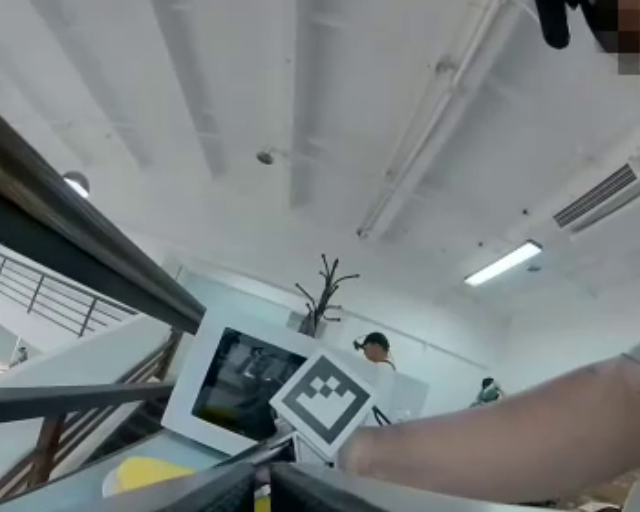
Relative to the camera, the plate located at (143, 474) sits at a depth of 182 millimetres.
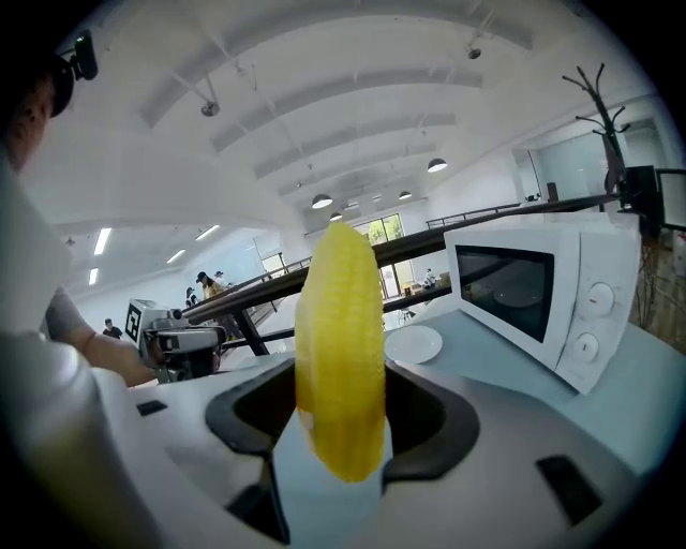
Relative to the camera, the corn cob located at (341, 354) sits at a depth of 74 millimetres.
